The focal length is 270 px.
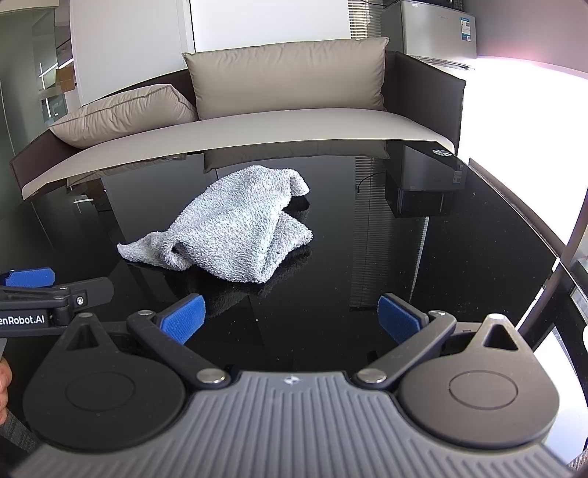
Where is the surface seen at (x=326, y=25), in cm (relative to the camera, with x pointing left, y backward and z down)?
(-19.1, -114.2, -110.9)

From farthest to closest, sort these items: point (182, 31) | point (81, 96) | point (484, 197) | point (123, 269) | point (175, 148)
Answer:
point (81, 96), point (182, 31), point (175, 148), point (484, 197), point (123, 269)

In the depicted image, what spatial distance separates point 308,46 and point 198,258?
1.18 metres

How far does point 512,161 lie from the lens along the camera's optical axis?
3.394 feet

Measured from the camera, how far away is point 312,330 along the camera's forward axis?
17.2 centimetres

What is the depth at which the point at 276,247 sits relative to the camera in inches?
8.73

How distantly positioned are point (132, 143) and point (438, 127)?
3.791 ft

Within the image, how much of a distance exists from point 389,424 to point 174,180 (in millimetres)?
473

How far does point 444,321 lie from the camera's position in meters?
0.08

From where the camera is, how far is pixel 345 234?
258mm

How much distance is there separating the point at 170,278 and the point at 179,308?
5.46 inches

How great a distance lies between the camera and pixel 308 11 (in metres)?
1.10

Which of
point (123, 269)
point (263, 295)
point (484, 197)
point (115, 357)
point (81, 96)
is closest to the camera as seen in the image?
point (115, 357)

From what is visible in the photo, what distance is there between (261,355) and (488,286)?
186 millimetres

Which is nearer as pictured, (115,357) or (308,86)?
(115,357)

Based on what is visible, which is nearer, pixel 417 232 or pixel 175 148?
pixel 417 232

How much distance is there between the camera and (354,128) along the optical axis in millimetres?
751

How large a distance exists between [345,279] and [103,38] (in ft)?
6.81

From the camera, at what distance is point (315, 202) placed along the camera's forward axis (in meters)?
0.31

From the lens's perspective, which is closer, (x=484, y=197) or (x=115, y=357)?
(x=115, y=357)

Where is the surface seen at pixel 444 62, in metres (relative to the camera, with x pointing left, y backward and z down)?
(-0.805, -1.059, -0.897)

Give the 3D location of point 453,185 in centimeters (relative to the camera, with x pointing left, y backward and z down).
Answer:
(-22.7, -32.8, -6.7)

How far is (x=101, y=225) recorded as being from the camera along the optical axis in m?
0.34
